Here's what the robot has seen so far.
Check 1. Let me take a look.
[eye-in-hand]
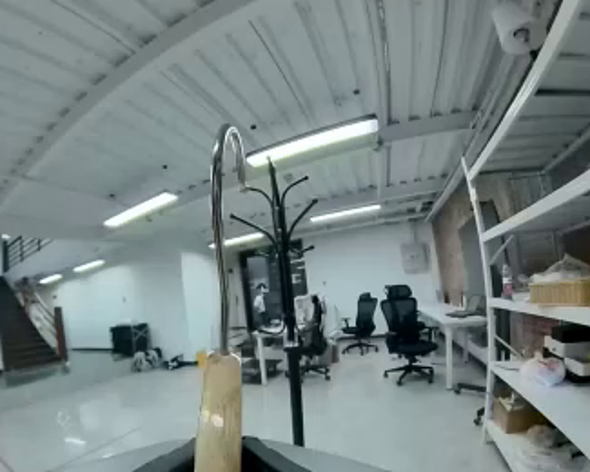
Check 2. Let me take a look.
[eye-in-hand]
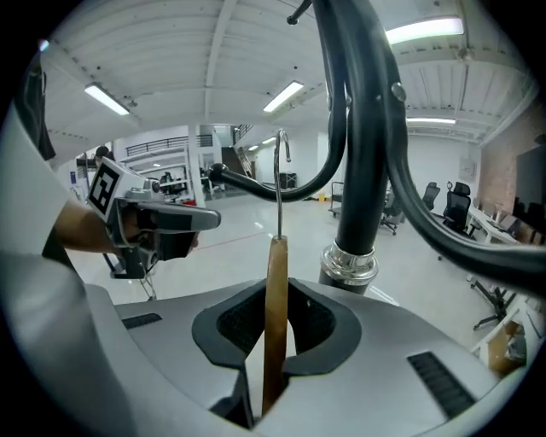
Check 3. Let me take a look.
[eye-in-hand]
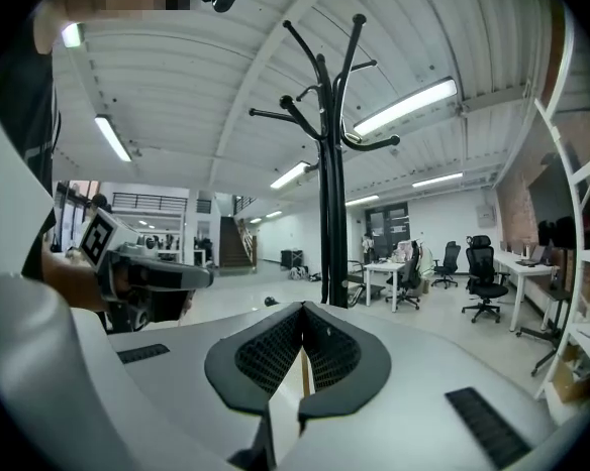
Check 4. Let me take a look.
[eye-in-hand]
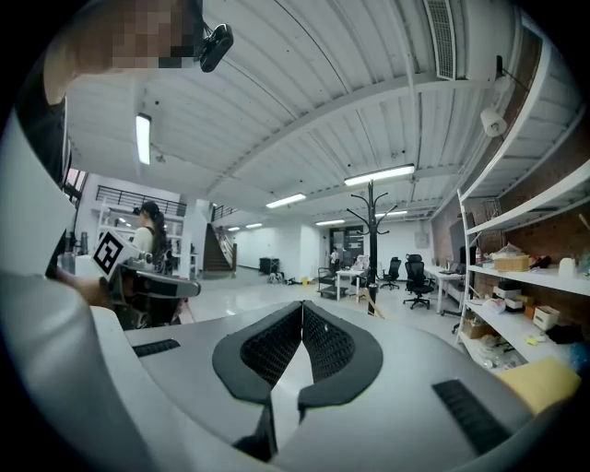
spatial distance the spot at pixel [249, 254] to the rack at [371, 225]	639 cm
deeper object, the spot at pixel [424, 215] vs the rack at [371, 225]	the spot at pixel [424, 215]
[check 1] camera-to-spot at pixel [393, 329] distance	337 cm
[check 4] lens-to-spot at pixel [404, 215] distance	466 cm
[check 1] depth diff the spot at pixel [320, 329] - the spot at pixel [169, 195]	82 cm
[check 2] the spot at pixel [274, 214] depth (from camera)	322 cm
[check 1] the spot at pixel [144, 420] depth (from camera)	215 cm
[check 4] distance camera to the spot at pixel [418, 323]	168 cm
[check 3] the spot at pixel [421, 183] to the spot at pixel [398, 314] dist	289 cm
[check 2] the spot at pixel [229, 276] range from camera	137 cm
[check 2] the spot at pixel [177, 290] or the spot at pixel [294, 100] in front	the spot at pixel [177, 290]
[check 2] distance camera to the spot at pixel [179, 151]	271 cm
